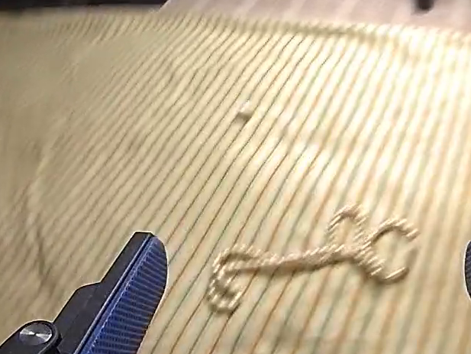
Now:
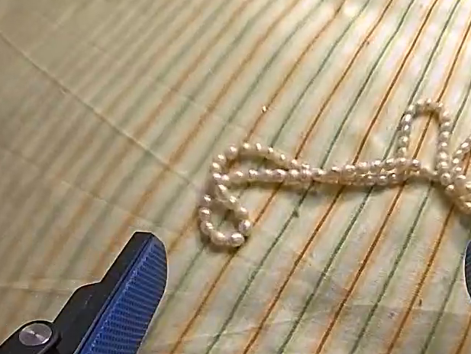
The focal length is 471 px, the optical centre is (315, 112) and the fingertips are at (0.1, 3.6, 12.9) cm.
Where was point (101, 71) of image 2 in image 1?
[132, 205]
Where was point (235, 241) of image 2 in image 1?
[231, 307]
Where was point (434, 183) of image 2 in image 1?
[353, 260]
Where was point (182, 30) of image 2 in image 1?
[185, 172]
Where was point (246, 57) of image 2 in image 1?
[229, 190]
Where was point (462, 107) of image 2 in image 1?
[373, 207]
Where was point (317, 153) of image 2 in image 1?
[278, 250]
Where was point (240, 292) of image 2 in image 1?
[236, 336]
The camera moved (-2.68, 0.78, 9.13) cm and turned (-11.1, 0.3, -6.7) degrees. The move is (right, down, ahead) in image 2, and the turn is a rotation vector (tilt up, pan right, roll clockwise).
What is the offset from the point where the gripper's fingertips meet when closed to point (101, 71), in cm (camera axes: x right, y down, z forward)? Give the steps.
In image 1: (132, 205)
Lens distortion: too large to triangulate
Depth by eye ~ 18.6 cm
Right of the camera ~ -9.1 cm
Down from the camera ~ -1.7 cm
From the fingertips = (right, down, depth) - fingertips = (-9.1, -1.7, 18.6) - (0.1, 3.6, 12.9) = (-9.2, -5.3, 5.7) cm
Between the fingers? no
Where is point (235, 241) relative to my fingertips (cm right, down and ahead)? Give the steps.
In image 1: (231, 307)
Lens distortion: too large to triangulate
Depth by eye ~ 14.0 cm
Right of the camera ~ -2.5 cm
Down from the camera ~ 4.0 cm
From the fingertips = (right, down, depth) - fingertips = (-2.5, 4.0, 14.0) - (0.1, 3.6, 12.9) = (-2.6, 0.4, 1.1) cm
Between the fingers? maybe
